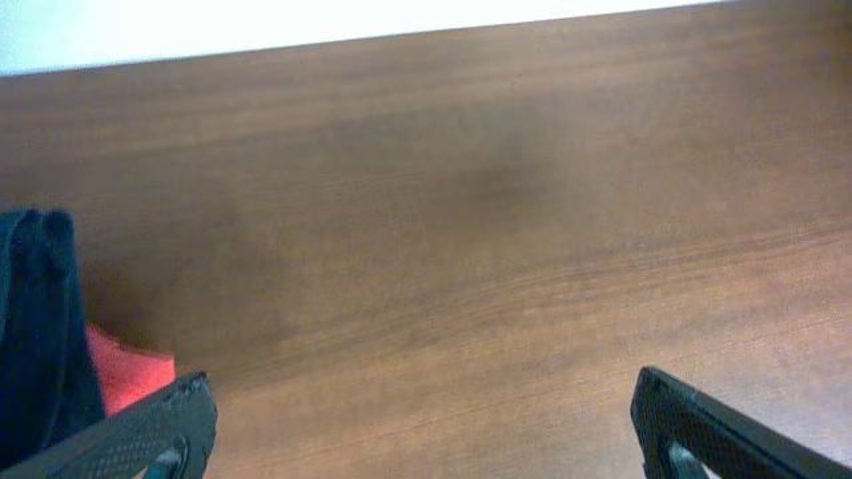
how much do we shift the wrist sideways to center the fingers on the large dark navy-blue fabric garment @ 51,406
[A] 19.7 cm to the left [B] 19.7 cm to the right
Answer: A
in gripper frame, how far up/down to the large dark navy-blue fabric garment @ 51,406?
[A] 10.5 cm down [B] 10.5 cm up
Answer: A
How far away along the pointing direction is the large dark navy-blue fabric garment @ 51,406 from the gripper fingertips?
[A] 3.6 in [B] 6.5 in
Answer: A
